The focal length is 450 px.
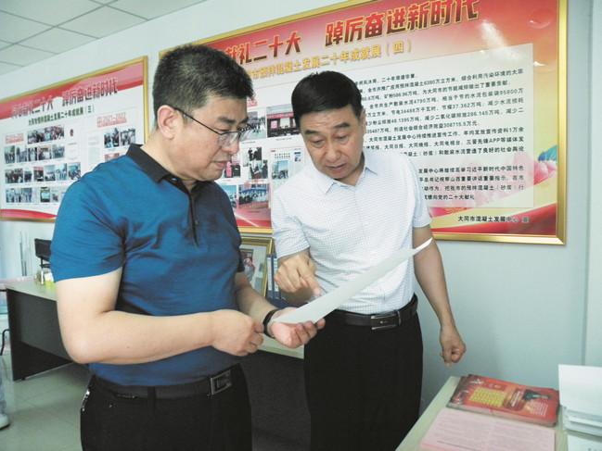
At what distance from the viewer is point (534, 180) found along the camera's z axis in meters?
1.81

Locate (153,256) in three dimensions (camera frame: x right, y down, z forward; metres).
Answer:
(-0.32, 0.07, 0.97)

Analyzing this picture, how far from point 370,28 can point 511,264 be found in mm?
1255

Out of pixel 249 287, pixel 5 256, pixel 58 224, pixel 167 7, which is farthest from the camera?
pixel 5 256

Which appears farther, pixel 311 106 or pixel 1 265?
pixel 1 265

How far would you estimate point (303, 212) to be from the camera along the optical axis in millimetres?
1497

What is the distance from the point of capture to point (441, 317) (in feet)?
4.94

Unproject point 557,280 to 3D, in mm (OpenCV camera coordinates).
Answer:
(1019, 218, 1807)

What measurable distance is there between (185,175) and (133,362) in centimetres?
43

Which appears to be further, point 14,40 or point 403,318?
point 14,40

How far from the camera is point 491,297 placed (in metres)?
1.95

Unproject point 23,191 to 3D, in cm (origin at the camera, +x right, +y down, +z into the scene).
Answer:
(-251, -31, 409)

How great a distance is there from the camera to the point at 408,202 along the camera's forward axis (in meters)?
1.51

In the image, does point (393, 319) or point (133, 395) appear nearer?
point (133, 395)

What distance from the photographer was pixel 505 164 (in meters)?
1.86

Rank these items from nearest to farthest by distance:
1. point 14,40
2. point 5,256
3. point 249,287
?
point 249,287, point 14,40, point 5,256

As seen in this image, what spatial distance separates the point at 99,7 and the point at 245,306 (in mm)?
2496

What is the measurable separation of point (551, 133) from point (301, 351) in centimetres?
133

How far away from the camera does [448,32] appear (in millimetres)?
1943

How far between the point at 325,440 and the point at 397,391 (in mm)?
288

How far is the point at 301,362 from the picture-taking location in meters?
2.10

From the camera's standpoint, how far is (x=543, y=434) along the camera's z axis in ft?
3.12

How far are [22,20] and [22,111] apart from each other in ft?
4.38
